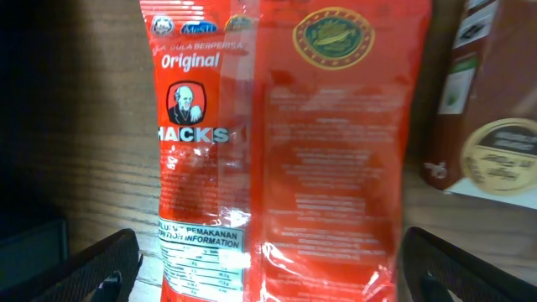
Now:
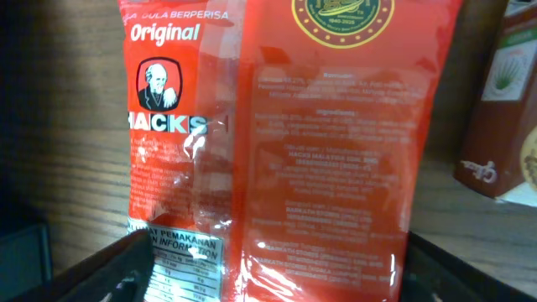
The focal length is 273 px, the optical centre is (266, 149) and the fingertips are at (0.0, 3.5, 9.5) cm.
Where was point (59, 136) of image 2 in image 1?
[82, 141]
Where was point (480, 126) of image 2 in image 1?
[437, 134]
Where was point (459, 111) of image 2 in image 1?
[422, 122]
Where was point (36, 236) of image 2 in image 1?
[57, 231]
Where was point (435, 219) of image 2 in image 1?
[405, 210]
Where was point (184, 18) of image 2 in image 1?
[206, 49]
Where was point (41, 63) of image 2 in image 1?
[69, 77]
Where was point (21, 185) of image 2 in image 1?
[44, 185]
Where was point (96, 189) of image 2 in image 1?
[113, 188]
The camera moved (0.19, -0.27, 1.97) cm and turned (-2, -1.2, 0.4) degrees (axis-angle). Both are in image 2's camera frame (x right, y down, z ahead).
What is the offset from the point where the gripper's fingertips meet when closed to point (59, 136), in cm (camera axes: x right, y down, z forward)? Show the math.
In image 1: (82, 141)
Lens distortion: small
Without the rotation = (82, 141) rotated by (2, 1.2, -0.4) degrees = (90, 133)
Disparity in x = 90 - 59 = 31 px
Pixels from centre = 90 - 266 = -176 px
Depth = (focal length * move right - pixels from centre * move ahead) / disparity = (273 * 0.19 - (-176) * 1.97) / 31 = (51.87 - (-346.72)) / 31 = 398.59 / 31 = 12.9 cm
Right of the camera = (x - centre x) * depth / focal length = (59 - 266) * 12.9 / 273 = -9.8 cm
Down from the camera = (y - centre y) * depth / focal length = (136 - 149) * 12.9 / 273 = -0.6 cm
From the fingertips = (right, down, depth) - fingertips = (-9.8, -0.6, 12.9) - (0.0, 3.5, 9.5) = (-9.8, -4.1, 3.4) cm
Between the fingers? no
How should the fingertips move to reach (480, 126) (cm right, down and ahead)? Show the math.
In image 1: (437, 134)
Lens distortion: small
Without the rotation = (437, 134) rotated by (2, 1.2, -0.4) degrees = (445, 123)
Disparity in x = 445 - 480 = -35 px
Pixels from centre = 445 - 266 = 179 px
Depth = (focal length * move right - pixels from centre * move ahead) / disparity = (273 * 0.19 - 179 * 1.97) / (-35) = (51.87 - 352.63) / (-35) = -300.76 / (-35) = 8.6 cm
Right of the camera = (x - centre x) * depth / focal length = (480 - 266) * 8.6 / 273 = 6.7 cm
Down from the camera = (y - centre y) * depth / focal length = (126 - 149) * 8.6 / 273 = -0.7 cm
From the fingertips = (right, down, depth) - fingertips = (6.7, -0.7, 8.6) - (0.0, 3.5, 9.5) = (6.7, -4.2, -0.9) cm
Between the fingers? no
